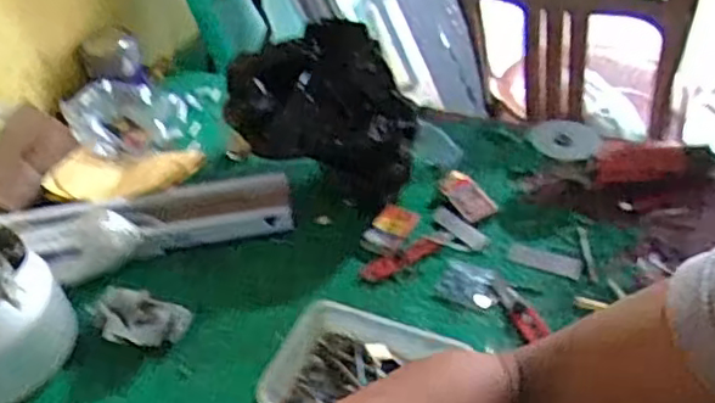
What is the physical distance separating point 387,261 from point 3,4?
0.854m

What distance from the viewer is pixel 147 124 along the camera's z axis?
4.557ft

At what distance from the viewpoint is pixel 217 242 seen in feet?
3.809

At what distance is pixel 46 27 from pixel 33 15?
3.3 cm

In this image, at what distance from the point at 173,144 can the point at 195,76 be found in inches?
7.88

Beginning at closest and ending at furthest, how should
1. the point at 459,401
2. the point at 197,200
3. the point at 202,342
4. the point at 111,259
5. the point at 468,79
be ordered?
the point at 459,401, the point at 202,342, the point at 111,259, the point at 197,200, the point at 468,79

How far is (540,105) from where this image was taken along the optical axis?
1.755m

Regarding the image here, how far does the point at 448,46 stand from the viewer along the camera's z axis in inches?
83.63

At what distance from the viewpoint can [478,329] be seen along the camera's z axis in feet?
3.277

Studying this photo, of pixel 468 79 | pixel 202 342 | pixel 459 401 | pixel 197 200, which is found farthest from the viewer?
pixel 468 79

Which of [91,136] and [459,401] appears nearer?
[459,401]

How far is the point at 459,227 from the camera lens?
1.142 metres

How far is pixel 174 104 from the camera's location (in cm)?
141.4

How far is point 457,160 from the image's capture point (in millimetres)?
1250

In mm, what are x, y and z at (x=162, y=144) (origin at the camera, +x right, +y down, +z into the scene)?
(-368, -108, 1392)

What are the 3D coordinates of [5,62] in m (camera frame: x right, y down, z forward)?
(-0.645, -0.255, 1.330)

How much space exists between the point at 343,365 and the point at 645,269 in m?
0.449

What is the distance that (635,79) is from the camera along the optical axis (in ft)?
6.260

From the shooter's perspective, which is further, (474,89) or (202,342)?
(474,89)

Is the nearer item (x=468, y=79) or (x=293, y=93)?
(x=293, y=93)

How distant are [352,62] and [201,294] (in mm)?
443

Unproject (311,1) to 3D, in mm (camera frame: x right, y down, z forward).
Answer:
(-108, -468, 1762)

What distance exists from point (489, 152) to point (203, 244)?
490 millimetres
